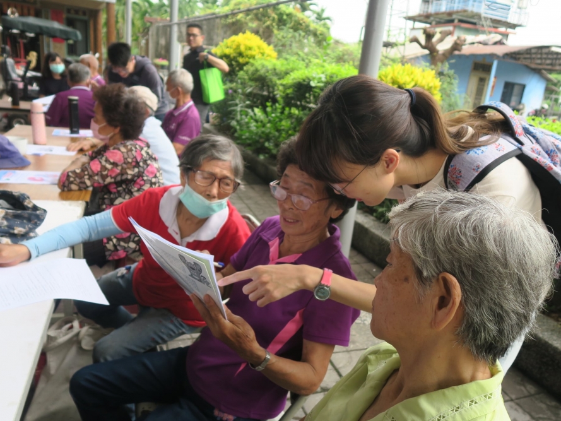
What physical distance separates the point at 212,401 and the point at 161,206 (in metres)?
0.98

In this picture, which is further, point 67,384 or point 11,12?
point 11,12

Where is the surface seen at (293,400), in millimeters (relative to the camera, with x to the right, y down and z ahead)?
(48, 677, 1558)

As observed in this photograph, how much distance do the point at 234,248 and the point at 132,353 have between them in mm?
655

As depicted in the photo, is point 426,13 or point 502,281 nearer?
point 502,281

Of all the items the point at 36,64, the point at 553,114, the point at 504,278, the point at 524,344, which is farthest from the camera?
the point at 36,64

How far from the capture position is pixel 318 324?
57.7 inches

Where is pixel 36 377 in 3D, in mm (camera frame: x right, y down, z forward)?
(-1142, 781, 2082)

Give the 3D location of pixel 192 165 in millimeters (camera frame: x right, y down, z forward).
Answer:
(-412, -214, 2066)

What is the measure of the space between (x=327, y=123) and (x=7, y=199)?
1.67 m

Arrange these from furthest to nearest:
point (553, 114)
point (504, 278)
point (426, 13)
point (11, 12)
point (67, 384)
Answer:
1. point (11, 12)
2. point (553, 114)
3. point (426, 13)
4. point (67, 384)
5. point (504, 278)

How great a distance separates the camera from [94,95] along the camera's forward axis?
10.8ft

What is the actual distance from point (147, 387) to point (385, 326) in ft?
3.57

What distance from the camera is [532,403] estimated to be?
2.64 meters

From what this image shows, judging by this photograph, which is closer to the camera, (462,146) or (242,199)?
(462,146)

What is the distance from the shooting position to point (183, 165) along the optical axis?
6.91ft

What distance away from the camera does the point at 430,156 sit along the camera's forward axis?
5.15 ft

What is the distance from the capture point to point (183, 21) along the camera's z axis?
7.76 metres

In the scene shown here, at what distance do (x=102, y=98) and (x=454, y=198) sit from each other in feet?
9.21

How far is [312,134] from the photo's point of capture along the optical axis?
149 centimetres

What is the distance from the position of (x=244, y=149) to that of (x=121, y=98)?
4.62m

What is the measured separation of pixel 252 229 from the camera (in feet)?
7.74

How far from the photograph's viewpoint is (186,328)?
7.04 ft
